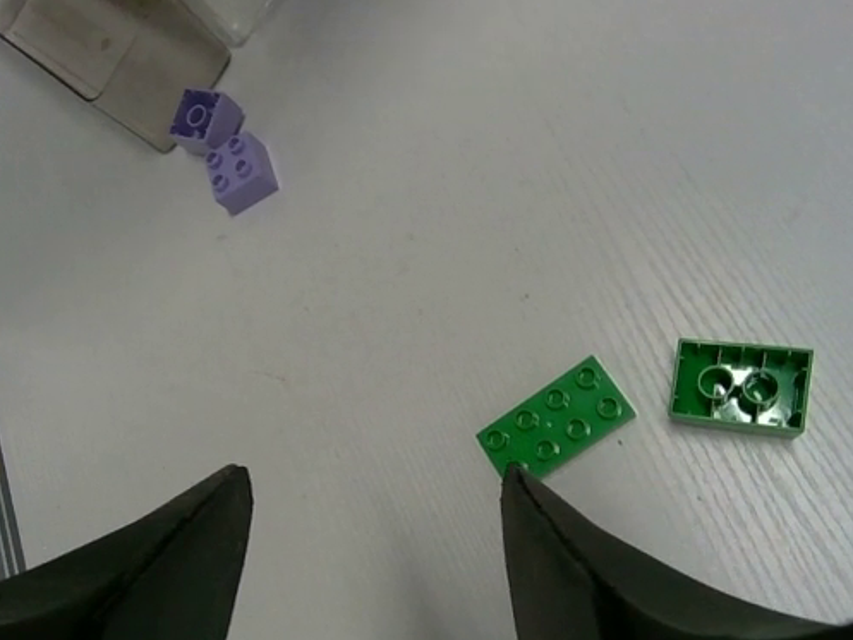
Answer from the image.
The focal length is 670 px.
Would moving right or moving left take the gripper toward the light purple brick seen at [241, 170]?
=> left
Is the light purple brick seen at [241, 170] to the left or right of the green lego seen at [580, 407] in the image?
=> left
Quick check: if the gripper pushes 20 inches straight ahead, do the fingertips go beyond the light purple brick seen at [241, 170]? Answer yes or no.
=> yes
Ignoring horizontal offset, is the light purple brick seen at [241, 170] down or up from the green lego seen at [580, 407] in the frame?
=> up
